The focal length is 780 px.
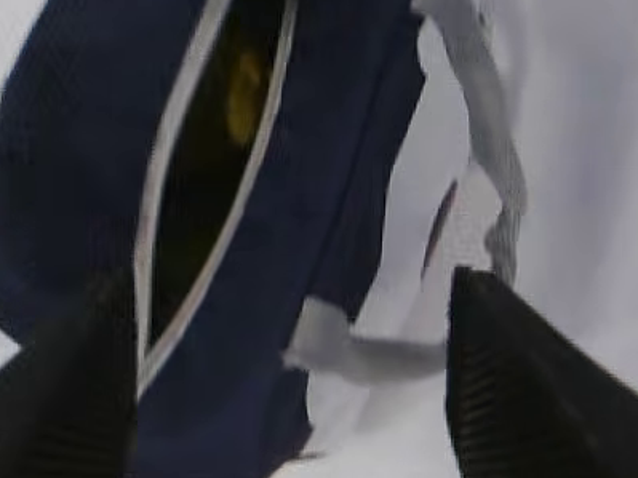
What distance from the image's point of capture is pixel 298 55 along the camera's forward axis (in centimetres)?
23.6

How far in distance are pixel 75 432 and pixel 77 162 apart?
15.7 centimetres

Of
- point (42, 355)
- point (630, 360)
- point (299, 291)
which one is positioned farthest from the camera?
point (630, 360)

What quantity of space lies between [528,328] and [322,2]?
6.35 inches

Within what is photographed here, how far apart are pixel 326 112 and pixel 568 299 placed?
24.0cm

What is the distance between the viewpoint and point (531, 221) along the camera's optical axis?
0.430m

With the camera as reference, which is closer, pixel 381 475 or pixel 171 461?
pixel 171 461

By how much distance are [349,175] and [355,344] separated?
5.8 cm

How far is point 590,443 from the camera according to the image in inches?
3.05

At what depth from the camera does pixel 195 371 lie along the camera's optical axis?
24.0 centimetres

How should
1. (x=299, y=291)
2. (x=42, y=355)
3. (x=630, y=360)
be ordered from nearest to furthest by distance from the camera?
(x=42, y=355) → (x=299, y=291) → (x=630, y=360)

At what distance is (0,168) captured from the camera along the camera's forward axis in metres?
0.240

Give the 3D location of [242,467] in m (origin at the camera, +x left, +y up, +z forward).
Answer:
(0.024, -0.070, 0.251)

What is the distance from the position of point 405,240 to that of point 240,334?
0.211 meters

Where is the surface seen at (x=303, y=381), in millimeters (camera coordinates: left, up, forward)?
(5, -46, 260)

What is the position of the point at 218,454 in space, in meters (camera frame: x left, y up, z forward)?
(0.031, -0.065, 0.245)

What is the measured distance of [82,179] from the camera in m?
0.236

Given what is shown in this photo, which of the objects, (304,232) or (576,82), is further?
(576,82)

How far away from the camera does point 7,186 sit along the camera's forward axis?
240mm

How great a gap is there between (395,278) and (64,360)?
1.136ft

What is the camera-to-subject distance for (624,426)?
0.081 metres

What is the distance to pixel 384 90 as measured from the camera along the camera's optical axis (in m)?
0.238

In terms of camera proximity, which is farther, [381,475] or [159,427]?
[381,475]
